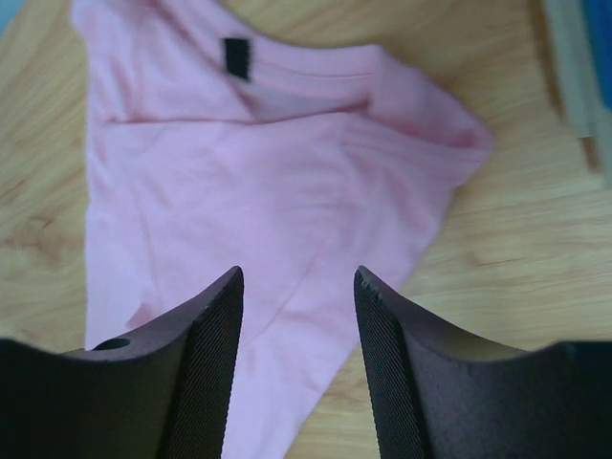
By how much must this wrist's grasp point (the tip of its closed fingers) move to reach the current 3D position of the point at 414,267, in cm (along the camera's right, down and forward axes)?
(6.1, 0.1, 4.8)

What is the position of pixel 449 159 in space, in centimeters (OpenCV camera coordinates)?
(6.9, -3.2, 17.1)

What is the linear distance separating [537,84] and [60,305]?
44.3 centimetres

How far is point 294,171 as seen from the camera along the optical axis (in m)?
0.21

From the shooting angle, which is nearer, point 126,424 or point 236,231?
point 126,424

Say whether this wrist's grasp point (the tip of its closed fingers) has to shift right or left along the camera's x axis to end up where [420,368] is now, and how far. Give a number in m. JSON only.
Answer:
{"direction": "right", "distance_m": 0.023}

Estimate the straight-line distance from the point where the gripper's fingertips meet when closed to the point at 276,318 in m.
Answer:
0.10

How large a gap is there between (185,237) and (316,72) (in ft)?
0.48

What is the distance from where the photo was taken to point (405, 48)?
0.539 feet

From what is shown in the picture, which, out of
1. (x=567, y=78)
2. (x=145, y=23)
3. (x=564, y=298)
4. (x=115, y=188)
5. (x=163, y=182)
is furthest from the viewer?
(x=115, y=188)

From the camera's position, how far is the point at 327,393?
25.3cm

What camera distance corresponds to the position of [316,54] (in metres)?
0.18

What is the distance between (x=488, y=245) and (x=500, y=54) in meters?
0.08

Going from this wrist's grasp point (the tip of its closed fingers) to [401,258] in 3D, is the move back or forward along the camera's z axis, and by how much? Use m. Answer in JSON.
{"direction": "forward", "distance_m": 0.049}

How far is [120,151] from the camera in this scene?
0.27 meters

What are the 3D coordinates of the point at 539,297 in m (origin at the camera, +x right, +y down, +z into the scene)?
(0.113, 0.033, 0.174)

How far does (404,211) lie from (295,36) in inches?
4.09

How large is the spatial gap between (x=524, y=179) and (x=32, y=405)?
0.18 metres

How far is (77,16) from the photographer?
23.7 cm

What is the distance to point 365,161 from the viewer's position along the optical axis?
18.9cm

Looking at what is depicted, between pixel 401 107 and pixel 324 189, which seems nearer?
pixel 401 107

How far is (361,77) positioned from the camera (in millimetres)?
177

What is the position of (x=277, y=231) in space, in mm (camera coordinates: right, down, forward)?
(-15, 2, 226)

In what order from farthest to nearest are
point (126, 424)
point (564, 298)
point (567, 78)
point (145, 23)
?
point (145, 23)
point (564, 298)
point (567, 78)
point (126, 424)

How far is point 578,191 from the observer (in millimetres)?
153

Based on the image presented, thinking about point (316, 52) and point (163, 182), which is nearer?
point (316, 52)

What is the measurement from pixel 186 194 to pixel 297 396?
0.16 meters
